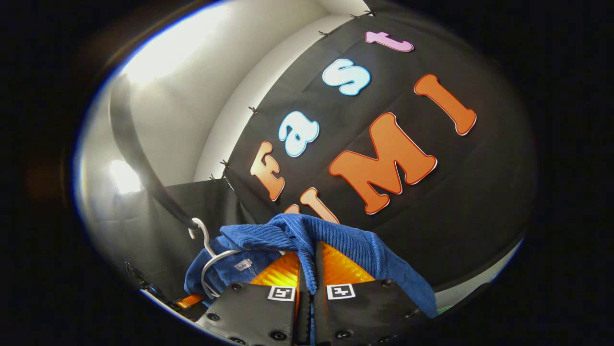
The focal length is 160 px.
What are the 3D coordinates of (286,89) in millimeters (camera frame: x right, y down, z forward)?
(-141, -644, 844)

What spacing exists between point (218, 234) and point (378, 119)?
125.2 centimetres

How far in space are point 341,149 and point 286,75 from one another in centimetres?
74.7

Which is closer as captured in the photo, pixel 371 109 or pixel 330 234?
pixel 330 234

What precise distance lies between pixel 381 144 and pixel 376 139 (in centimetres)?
3.4

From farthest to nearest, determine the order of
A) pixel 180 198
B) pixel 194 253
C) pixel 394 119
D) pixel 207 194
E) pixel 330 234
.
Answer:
pixel 207 194 > pixel 180 198 > pixel 194 253 > pixel 394 119 > pixel 330 234

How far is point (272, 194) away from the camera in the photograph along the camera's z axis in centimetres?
93.9

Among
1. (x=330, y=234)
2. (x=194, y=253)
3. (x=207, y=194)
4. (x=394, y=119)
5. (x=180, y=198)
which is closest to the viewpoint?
(x=330, y=234)

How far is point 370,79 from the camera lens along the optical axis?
530 millimetres

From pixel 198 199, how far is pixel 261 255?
115.2 centimetres

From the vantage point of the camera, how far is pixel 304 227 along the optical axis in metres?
0.135

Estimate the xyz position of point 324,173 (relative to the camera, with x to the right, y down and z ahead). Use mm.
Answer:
(77, -20, 744)

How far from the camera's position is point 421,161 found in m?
0.494

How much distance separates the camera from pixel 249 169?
1.044 metres

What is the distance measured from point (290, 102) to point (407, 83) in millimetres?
665

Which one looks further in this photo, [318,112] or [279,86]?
[279,86]

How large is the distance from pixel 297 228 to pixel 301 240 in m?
0.014

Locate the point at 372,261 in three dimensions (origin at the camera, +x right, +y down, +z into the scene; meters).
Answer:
(0.068, 0.101, 0.128)

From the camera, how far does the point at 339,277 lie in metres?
0.079

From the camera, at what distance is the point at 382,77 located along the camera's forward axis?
49.5 centimetres

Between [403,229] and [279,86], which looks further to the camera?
[279,86]

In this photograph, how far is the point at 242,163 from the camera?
1.085 meters

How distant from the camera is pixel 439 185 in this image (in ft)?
1.520
